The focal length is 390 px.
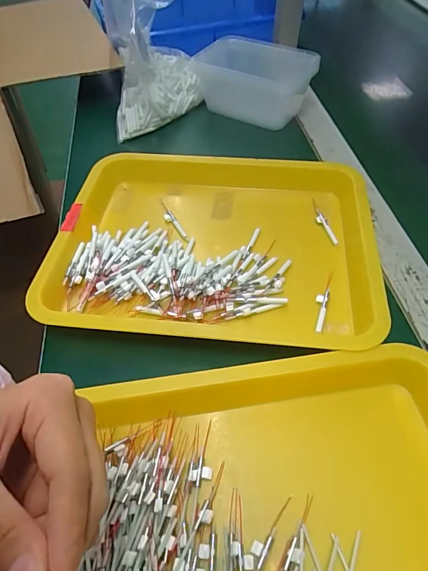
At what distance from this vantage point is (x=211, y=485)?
0.940 feet

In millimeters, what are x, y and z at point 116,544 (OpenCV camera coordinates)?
(-65, 171, 255)

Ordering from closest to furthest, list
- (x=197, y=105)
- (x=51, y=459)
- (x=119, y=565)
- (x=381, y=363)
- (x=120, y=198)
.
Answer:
1. (x=51, y=459)
2. (x=119, y=565)
3. (x=381, y=363)
4. (x=120, y=198)
5. (x=197, y=105)

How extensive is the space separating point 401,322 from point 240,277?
16.3 centimetres

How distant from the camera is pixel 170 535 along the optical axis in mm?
259

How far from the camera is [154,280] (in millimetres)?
394

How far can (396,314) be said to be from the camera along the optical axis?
0.381 meters

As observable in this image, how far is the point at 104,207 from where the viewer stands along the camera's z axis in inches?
18.54

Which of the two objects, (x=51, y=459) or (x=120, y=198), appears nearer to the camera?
(x=51, y=459)

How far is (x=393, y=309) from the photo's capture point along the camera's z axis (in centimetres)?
38.4

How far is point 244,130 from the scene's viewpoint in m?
0.611

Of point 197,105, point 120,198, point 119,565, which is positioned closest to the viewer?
point 119,565

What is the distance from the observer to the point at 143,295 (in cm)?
38.9

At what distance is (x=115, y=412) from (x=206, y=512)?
0.328ft

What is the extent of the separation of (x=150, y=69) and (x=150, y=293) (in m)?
0.390

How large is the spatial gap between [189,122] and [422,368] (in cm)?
50.9

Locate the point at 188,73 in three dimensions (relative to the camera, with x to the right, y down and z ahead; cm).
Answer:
(-4.0, -33.1, 60.1)

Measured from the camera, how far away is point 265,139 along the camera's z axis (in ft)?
1.992

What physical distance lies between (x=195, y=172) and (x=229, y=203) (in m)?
0.067

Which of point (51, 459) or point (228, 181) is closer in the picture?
point (51, 459)

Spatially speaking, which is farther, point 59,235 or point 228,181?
point 228,181

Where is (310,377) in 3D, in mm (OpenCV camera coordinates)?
(78, 75, 313)

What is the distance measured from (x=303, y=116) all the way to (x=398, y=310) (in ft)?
1.276
